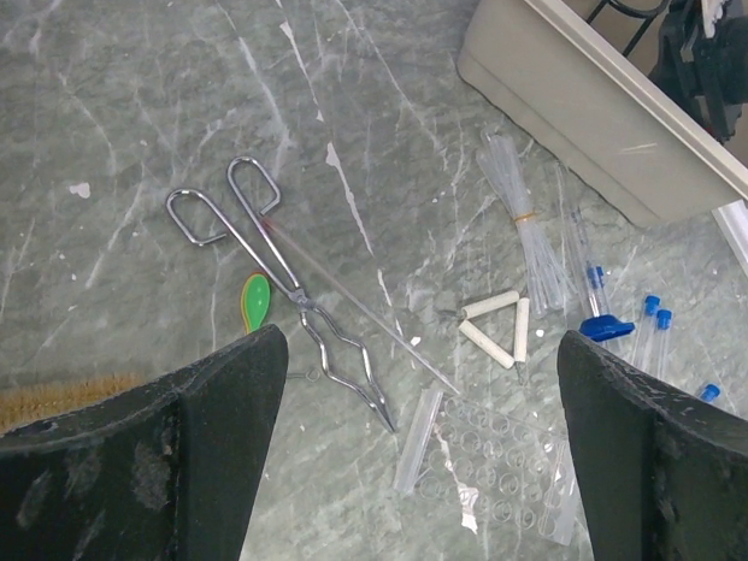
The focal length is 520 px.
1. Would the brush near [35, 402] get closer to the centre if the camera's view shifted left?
yes
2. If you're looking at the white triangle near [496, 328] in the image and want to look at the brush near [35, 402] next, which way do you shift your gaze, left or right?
left
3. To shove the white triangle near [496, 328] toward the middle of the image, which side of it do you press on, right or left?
right
